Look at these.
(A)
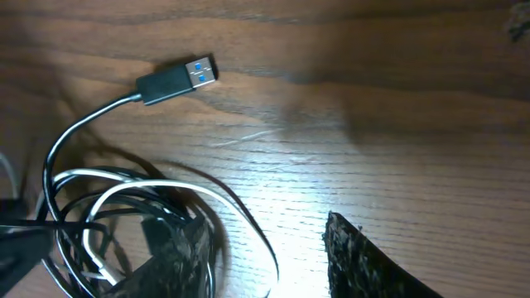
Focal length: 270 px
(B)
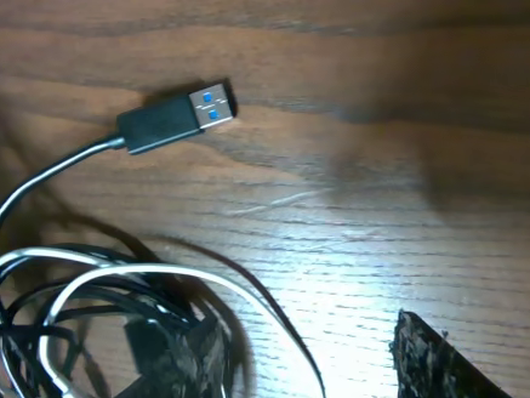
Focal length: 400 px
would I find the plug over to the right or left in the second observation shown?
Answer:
left
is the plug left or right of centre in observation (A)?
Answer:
left
